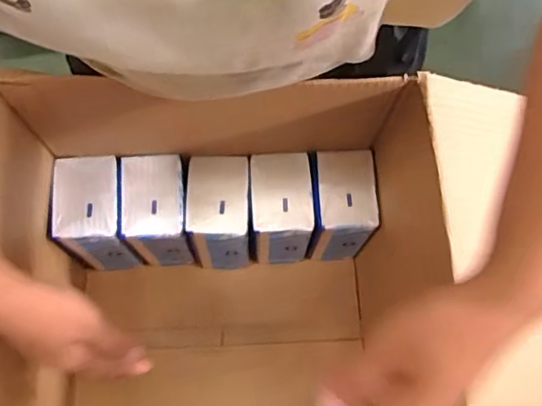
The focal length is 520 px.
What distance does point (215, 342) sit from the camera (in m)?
0.630

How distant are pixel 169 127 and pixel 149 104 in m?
0.041

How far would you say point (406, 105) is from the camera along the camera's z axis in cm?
45.5

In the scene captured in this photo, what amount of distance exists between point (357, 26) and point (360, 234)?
14.06 inches

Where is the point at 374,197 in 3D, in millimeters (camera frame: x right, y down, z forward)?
(109, -5, 550)

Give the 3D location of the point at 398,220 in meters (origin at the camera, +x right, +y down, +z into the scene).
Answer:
(0.120, 0.016, 0.491)

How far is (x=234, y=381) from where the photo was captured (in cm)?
61.0

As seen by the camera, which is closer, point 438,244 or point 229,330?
point 438,244

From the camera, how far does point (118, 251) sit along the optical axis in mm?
581

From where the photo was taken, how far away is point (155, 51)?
9.10 inches

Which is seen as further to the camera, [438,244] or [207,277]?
[207,277]

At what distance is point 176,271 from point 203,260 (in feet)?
0.185

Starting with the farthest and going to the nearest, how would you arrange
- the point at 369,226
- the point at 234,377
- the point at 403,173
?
1. the point at 234,377
2. the point at 369,226
3. the point at 403,173

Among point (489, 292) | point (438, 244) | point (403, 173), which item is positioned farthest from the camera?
point (403, 173)

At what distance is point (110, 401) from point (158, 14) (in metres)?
0.514

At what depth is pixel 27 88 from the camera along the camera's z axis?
433mm

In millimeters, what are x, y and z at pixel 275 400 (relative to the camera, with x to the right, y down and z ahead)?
(6, 226, 594)

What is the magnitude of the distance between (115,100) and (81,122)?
0.046 meters

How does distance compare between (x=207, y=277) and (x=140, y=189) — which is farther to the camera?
(x=207, y=277)

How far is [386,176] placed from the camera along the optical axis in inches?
20.82

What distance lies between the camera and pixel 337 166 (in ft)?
1.837

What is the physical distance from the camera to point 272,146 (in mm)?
558

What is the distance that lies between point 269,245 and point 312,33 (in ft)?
1.255
